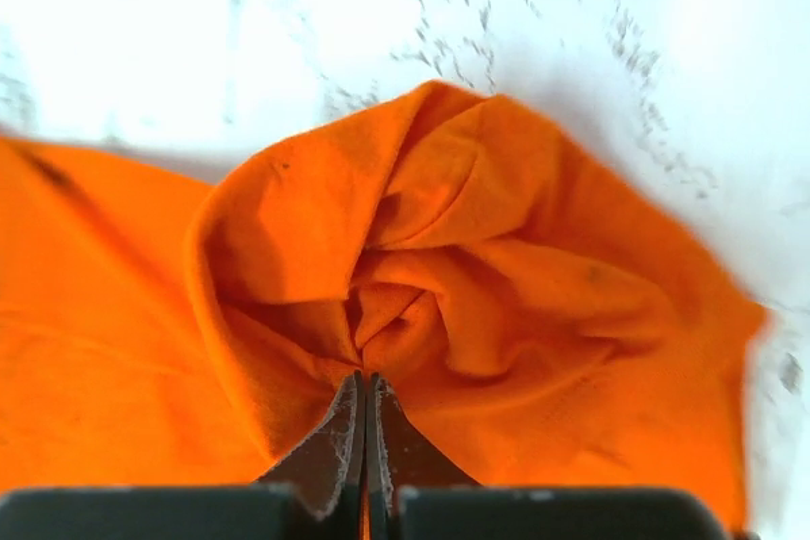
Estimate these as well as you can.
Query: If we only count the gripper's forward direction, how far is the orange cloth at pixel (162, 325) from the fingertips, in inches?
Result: roughly 3.7in
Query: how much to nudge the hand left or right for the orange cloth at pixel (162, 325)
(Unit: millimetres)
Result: left by 108mm
